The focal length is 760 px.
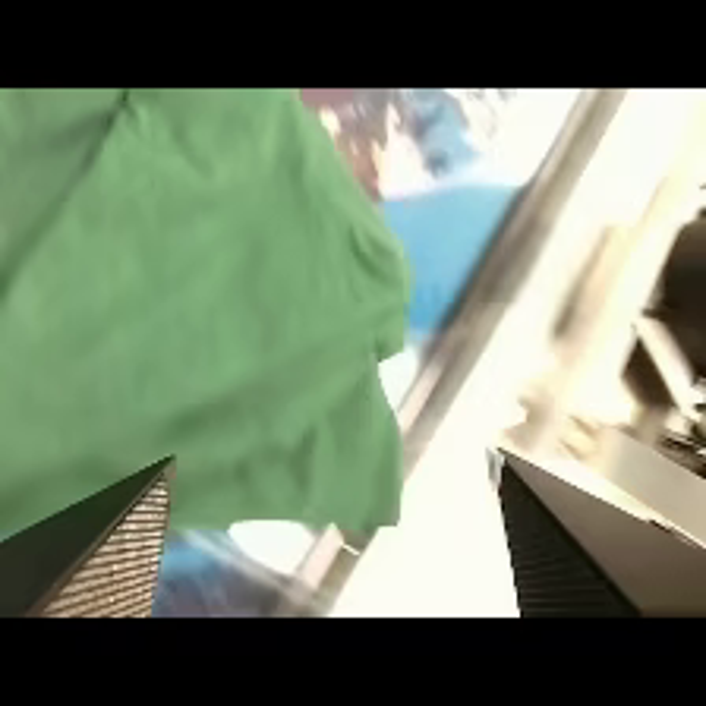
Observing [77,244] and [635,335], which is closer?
[77,244]

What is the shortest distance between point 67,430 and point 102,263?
2.83 inches

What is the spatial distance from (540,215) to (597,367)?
0.120 meters

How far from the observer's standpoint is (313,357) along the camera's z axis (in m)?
0.392

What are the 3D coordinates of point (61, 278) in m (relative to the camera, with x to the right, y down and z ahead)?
(-0.107, -0.035, 0.304)

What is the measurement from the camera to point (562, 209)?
1.720 ft

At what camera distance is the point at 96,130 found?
0.304 m

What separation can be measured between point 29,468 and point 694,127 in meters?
0.582

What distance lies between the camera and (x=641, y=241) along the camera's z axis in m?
0.586

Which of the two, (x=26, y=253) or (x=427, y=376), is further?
(x=427, y=376)

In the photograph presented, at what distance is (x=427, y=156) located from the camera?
17.07 inches

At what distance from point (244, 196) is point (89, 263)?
81 mm

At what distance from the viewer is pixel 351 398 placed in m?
0.416

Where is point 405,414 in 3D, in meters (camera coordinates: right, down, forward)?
(0.046, 0.030, 0.456)

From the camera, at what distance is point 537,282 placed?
0.516 metres

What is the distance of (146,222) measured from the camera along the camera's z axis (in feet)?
1.069

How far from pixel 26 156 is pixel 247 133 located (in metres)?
0.101

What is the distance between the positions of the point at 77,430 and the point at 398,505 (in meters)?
0.208

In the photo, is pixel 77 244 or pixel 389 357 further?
pixel 389 357

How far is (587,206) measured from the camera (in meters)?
0.543

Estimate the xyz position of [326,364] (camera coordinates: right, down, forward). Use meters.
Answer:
(-0.001, 0.000, 0.399)
